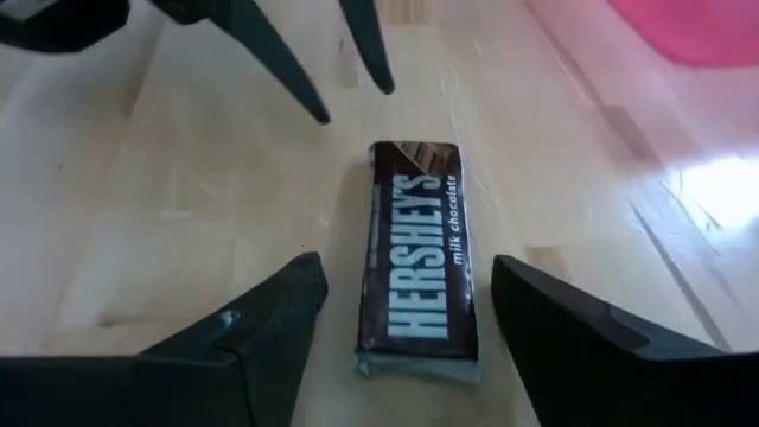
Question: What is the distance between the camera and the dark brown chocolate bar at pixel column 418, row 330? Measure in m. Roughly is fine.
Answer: approx. 0.09 m

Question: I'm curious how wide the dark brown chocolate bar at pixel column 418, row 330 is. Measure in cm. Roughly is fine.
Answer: approx. 3 cm

